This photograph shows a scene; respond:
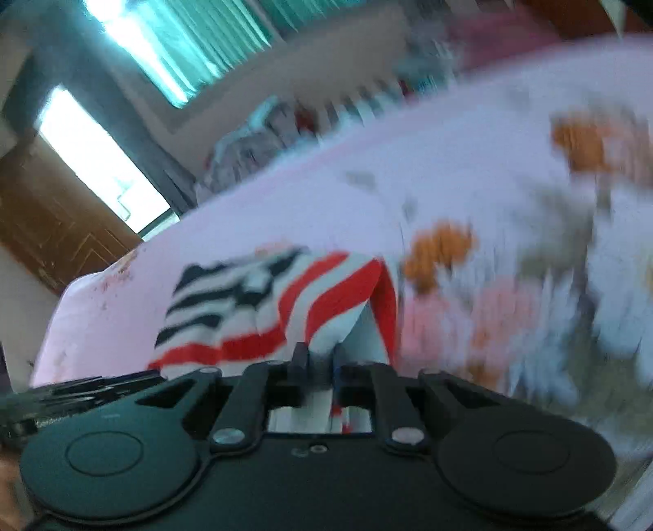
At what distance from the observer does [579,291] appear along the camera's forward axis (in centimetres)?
13.6

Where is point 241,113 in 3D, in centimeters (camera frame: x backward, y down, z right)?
(-155.5, -96.6, -46.9)

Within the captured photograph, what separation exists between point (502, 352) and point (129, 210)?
13.474 ft

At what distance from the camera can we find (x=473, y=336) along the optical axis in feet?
0.53

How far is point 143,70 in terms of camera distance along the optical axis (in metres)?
1.30

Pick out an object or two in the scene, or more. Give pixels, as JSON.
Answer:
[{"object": "window", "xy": [196, 45]}, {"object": "wooden door", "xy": [48, 229]}]

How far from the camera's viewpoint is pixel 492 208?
8.23 inches

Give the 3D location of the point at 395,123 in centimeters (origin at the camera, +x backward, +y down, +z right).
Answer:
(-36.0, -20.5, 10.0)

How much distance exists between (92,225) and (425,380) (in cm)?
273.7

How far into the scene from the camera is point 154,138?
63.48 inches

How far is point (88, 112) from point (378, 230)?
6.784 feet

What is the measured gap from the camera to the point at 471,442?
0.05m

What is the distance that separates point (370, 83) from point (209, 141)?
1024mm

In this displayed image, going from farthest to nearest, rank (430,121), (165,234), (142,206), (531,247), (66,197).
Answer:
(142,206) > (66,197) > (165,234) > (430,121) > (531,247)

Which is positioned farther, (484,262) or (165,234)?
(165,234)

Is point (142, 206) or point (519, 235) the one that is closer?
point (519, 235)

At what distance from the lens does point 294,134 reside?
4.049ft

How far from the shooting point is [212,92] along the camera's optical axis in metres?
1.46
